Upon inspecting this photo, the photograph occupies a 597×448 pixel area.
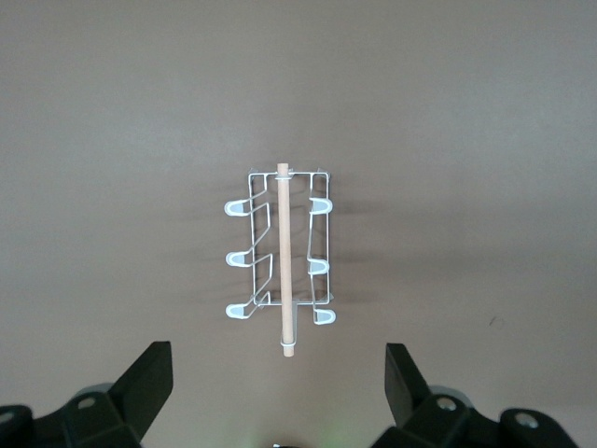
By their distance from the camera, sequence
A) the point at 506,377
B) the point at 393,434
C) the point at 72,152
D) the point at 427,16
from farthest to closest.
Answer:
the point at 506,377, the point at 72,152, the point at 427,16, the point at 393,434

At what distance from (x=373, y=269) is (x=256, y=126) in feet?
1.03

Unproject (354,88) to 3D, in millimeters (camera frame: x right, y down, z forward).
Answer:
(86, -228, 587)

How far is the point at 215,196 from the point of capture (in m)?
0.62

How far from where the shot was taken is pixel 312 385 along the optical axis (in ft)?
2.21

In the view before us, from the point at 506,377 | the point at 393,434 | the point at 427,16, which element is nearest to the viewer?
the point at 393,434

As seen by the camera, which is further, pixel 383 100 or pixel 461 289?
pixel 461 289

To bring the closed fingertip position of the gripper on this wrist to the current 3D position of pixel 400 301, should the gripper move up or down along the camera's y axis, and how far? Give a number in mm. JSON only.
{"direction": "down", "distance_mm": 70}

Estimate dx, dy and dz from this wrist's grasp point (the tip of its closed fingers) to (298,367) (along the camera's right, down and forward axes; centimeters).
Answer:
(0.6, 19.5, 50.3)

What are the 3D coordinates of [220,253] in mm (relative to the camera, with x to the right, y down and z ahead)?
(-142, 45, 636)

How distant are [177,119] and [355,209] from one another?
334mm

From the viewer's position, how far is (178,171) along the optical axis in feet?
2.01

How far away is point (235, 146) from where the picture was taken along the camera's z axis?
23.83 inches

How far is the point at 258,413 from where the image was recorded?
2.245 feet

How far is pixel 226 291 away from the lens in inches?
25.46

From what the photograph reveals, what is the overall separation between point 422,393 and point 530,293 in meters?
0.64

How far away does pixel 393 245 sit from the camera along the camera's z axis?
62.8 cm

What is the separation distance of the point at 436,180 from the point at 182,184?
431 mm

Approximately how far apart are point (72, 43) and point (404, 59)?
539mm

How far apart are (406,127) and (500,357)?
452 millimetres

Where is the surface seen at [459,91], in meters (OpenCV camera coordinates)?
(0.258, -0.222, 0.586)

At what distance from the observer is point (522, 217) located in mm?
617

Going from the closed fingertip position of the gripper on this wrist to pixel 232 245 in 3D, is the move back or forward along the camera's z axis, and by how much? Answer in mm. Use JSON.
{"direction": "forward", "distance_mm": 469}

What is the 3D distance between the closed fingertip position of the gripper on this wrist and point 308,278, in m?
0.47

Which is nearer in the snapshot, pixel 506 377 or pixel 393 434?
pixel 393 434

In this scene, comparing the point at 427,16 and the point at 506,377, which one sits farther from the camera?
the point at 506,377

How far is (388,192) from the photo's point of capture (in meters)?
0.61
